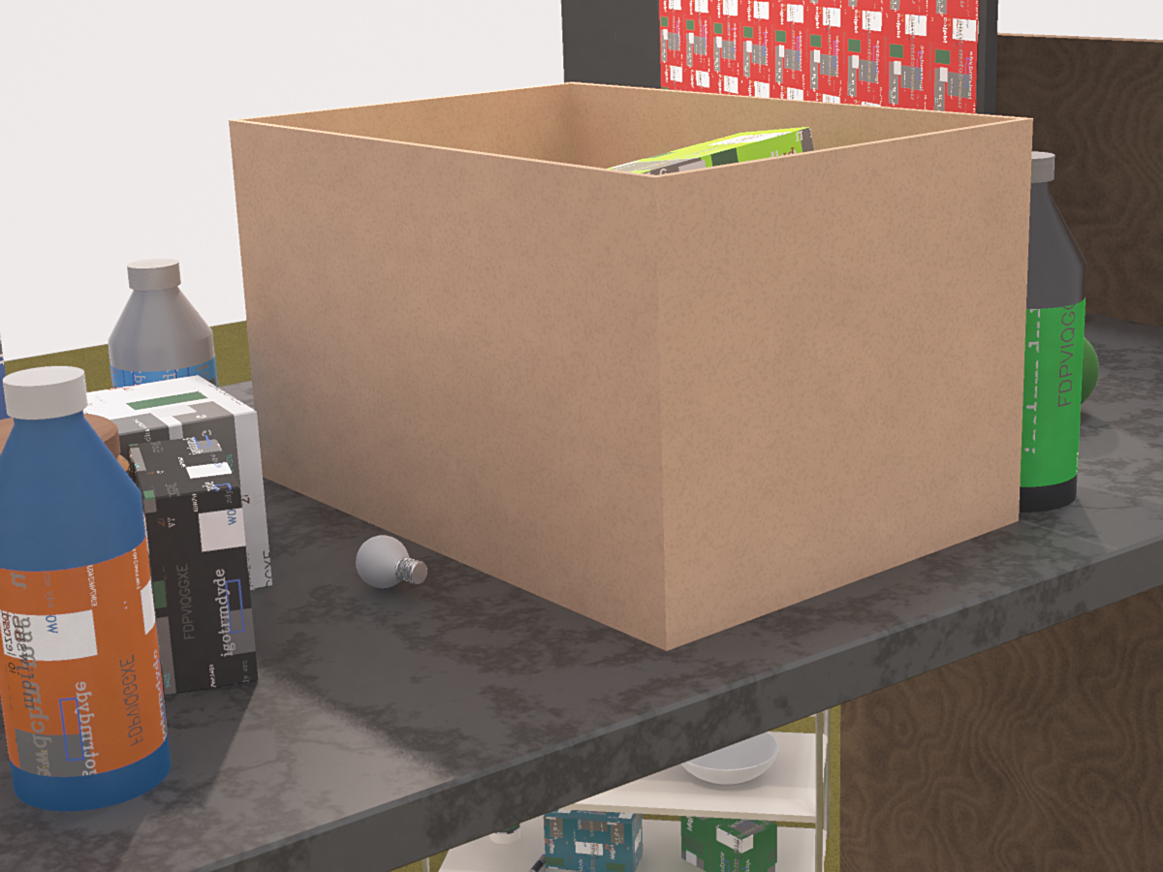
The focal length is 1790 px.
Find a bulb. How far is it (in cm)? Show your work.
Position in the image: (388, 563)
Opposite edges: (356, 561), (423, 561)
Span in pixels = 423 - 356 = 67 px
Physical span ~ 3.6 cm
Distance = focal length * physical span / span in pixels = 1790 * 3.6 / 67 = 96.2 cm
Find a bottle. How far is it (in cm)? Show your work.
Position in the image: (75, 607)
Opposite edges: (46, 367), (94, 808)
Span in pixels = sqrt((94 - 46)**2 + (808 - 367)**2) = 444 px
Physical span ~ 17.3 cm
Distance = focal length * physical span / span in pixels = 1790 * 17.3 / 444 = 69.7 cm
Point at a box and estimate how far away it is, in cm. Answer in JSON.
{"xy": [196, 563], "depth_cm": 79.0}
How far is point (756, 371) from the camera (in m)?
0.832
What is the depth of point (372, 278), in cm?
96.5
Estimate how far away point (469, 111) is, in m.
1.155
